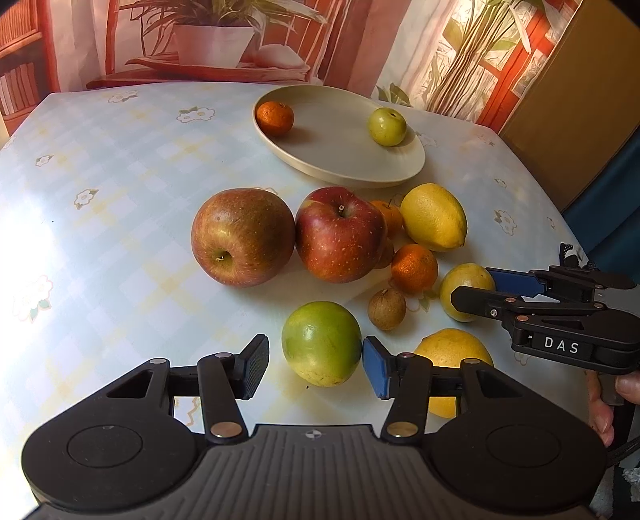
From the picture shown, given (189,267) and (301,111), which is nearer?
(189,267)

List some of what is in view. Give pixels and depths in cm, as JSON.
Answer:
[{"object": "green fruit", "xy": [321, 343], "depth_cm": 14.0}]

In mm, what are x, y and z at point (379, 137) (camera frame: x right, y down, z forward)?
(76, -152, 314)

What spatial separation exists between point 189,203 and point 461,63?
0.607 metres

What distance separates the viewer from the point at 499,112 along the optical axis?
1.844 ft

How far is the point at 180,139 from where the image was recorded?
0.268 metres

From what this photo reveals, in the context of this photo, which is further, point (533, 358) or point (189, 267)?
point (533, 358)

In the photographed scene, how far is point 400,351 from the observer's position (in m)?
0.202

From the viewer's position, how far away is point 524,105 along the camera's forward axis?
1.723 feet

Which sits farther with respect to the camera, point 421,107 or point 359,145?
point 421,107

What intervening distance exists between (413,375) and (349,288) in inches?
5.34

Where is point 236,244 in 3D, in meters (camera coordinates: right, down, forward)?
(-0.041, -0.014, 0.157)

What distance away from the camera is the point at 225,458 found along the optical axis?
0.050m

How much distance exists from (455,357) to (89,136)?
0.409m

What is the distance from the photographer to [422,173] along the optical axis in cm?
32.7

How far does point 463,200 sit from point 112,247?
366mm

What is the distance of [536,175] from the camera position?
630 mm

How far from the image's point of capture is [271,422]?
0.160 meters
